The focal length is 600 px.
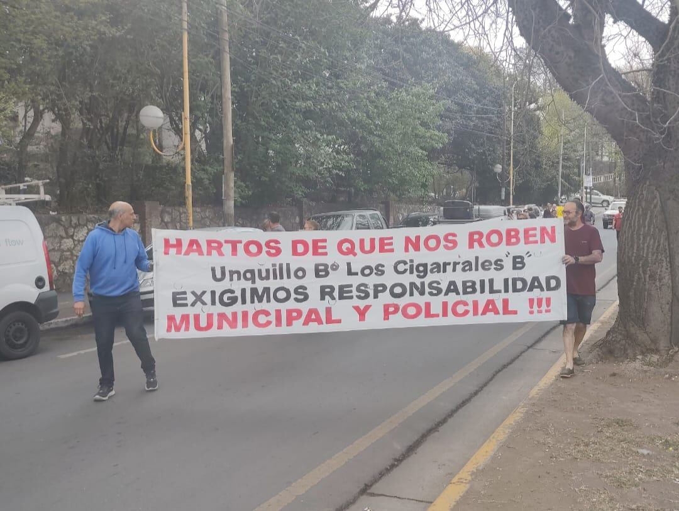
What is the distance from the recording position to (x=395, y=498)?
3863 mm

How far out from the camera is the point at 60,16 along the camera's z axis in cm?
1188

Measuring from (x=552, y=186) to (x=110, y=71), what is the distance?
154 feet

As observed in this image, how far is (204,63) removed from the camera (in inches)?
624

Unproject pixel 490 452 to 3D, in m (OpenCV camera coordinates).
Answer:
(1.10, 1.43, 4.35)

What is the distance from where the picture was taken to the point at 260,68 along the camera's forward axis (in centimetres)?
1770

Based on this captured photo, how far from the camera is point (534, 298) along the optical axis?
6.11 meters

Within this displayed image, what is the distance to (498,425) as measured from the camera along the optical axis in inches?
198

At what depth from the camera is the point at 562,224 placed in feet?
20.0

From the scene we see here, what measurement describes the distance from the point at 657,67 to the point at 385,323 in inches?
150

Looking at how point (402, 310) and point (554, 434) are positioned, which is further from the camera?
point (402, 310)

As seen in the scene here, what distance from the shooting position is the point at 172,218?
17.4m

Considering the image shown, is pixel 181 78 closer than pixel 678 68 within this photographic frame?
No

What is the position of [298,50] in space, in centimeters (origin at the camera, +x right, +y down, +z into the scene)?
(-120, -604, 1767)

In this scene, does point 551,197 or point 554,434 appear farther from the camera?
point 551,197

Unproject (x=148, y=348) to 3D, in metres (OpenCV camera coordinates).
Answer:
(-1.88, 0.91, 5.89)

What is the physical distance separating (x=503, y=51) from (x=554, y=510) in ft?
18.6

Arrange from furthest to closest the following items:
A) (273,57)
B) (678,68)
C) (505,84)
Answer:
(273,57) → (505,84) → (678,68)

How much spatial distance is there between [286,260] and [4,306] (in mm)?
4216

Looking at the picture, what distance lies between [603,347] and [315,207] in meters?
19.1

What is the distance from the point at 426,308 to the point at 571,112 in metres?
5.07

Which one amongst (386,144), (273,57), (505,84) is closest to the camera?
(505,84)

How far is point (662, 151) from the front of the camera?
607 centimetres
